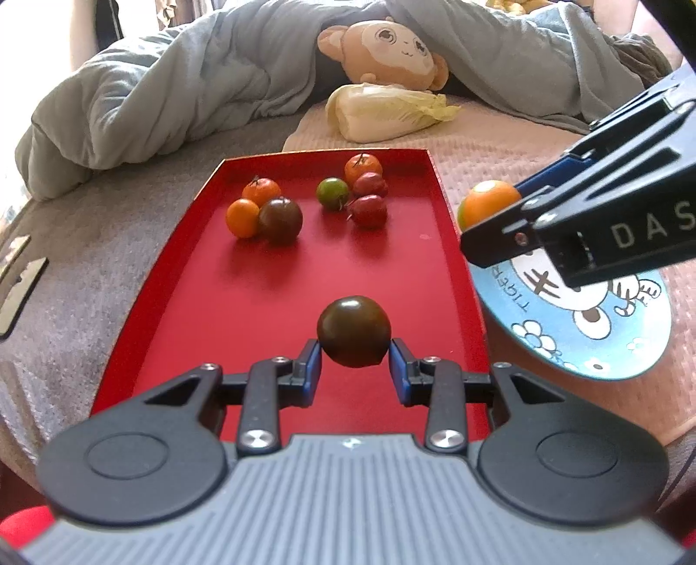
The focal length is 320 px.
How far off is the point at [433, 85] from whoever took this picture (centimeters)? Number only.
52.0

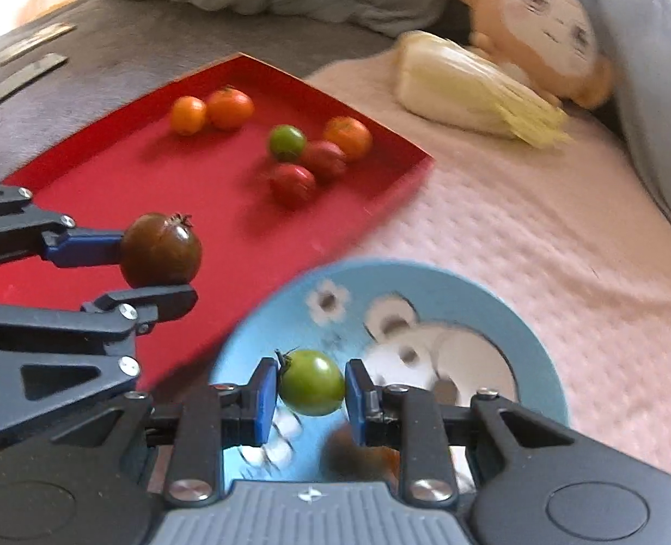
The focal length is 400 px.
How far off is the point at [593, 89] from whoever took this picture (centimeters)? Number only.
39.5

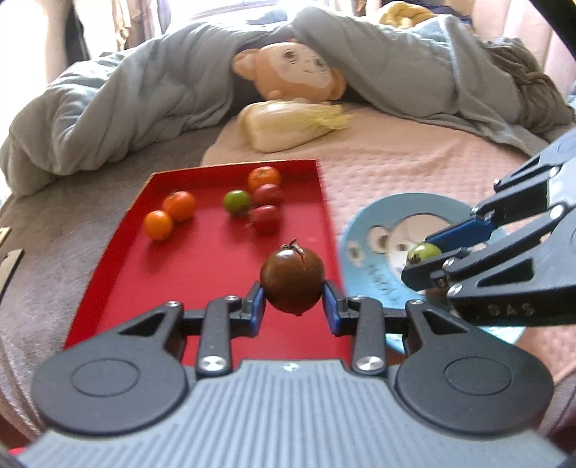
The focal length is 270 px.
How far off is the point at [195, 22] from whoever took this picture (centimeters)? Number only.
50.2

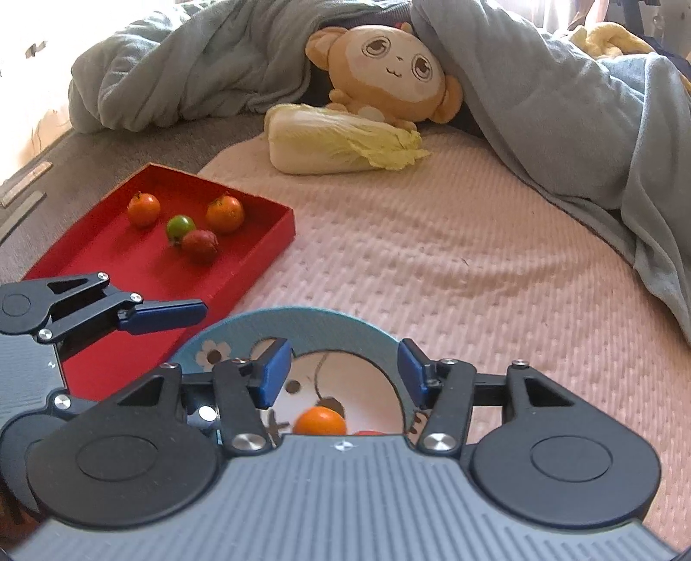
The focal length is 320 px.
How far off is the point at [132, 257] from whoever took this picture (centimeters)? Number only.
28.9

